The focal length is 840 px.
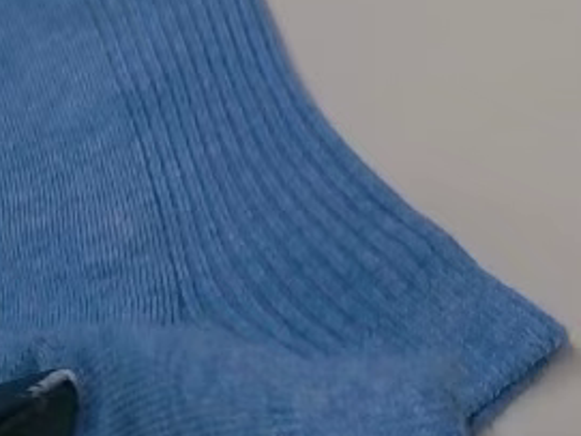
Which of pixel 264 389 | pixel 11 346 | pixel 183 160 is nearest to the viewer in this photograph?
pixel 264 389

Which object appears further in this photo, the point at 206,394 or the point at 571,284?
the point at 571,284

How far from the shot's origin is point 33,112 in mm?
178

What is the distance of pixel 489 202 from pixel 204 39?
71mm

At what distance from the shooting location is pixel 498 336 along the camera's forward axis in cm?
12.8

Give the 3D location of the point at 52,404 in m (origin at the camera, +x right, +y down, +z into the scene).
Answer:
(-0.026, 0.021, 0.091)

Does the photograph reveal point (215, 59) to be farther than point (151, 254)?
Yes

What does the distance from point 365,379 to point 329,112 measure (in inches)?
2.72

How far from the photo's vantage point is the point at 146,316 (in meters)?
0.141

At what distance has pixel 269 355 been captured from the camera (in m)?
0.124

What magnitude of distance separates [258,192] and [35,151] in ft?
0.161

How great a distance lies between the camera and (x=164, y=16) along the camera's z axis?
0.614 feet

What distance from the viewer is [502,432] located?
12.0cm

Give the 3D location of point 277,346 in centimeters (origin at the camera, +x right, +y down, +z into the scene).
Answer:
(-0.2, 2.0, 13.1)

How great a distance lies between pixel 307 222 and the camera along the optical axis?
14.8cm

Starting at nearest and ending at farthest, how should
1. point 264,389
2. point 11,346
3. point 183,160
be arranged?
point 264,389
point 11,346
point 183,160

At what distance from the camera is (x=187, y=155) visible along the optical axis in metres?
0.163

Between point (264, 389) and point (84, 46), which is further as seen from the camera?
point (84, 46)

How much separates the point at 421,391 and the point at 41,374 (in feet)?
0.152

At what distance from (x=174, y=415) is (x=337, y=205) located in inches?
2.07

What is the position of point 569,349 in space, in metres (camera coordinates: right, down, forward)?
(0.042, 0.020, 0.127)

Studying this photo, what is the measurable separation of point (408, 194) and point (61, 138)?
0.071 m

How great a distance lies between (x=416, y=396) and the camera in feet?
0.342
